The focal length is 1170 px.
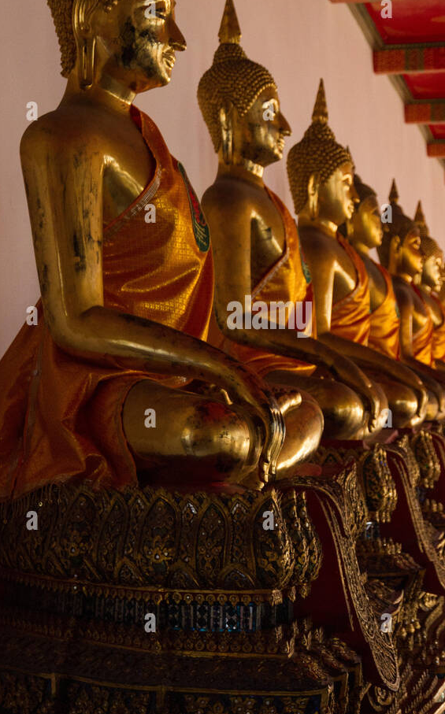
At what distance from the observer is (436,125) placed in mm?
10750

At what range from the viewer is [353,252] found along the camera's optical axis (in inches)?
158

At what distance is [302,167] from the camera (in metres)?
3.96

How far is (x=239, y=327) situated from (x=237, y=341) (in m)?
0.05

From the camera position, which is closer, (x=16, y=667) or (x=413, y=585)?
(x=16, y=667)

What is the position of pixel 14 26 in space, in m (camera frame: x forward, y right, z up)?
(2.85, -0.50, 0.80)

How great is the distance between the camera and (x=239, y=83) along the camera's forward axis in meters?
3.19

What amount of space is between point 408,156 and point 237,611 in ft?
26.9

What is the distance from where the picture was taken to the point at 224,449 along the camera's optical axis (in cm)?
208

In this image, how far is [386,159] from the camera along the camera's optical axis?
332 inches

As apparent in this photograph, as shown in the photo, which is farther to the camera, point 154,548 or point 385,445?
point 385,445

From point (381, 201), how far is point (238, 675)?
6626mm

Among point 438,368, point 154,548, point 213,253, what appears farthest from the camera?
point 438,368

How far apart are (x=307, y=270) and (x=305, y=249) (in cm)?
18

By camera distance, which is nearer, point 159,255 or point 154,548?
point 154,548

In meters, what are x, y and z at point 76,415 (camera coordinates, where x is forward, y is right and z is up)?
(2.17, -0.27, -0.11)

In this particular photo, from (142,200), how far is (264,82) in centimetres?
107

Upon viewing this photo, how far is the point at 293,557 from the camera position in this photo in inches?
79.1

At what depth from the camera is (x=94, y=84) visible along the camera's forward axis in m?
2.38

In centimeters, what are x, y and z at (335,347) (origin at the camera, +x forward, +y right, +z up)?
(369, 36, 3)

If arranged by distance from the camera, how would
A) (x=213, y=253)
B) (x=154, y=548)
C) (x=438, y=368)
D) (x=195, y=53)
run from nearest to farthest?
(x=154, y=548), (x=213, y=253), (x=195, y=53), (x=438, y=368)

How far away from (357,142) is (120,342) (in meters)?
5.33

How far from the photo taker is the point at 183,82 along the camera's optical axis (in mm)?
3957
